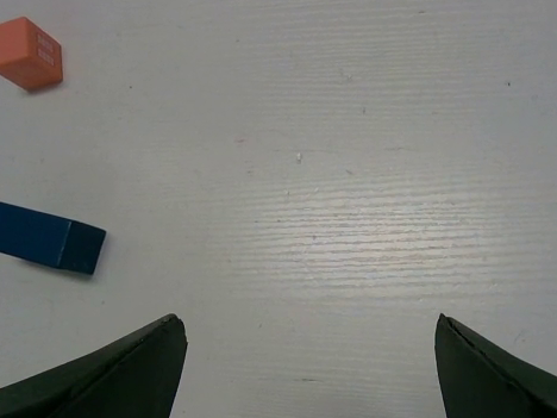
If the orange cube seen at [25, 52] were pushed directly toward the centre of the photo, which way would it move in the image, left or right? Right.
Which direction of camera yaw, left or right, would take the orange cube seen at [25, 52] farther from the middle of the image? Right.
If a loop walks image rows from top to bottom, which of the blue block seen at [43, 238] or the orange cube seen at [25, 52] does it hit first? The orange cube.
